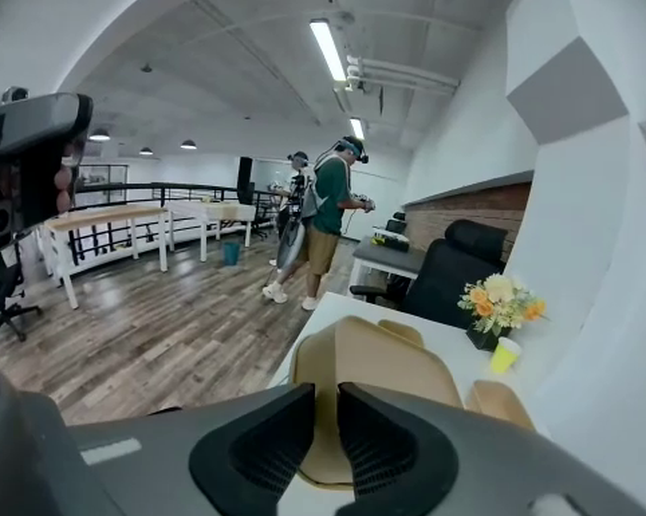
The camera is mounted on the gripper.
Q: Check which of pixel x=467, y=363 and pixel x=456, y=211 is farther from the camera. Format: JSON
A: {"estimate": "pixel x=456, y=211"}
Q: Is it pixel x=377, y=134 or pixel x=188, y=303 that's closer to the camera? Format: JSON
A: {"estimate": "pixel x=188, y=303"}
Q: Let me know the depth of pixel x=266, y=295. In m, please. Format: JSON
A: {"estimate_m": 2.07}
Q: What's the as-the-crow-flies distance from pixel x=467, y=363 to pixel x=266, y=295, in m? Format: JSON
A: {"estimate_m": 1.92}
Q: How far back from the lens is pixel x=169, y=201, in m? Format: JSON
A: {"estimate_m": 2.54}
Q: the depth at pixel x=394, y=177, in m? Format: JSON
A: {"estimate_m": 5.23}
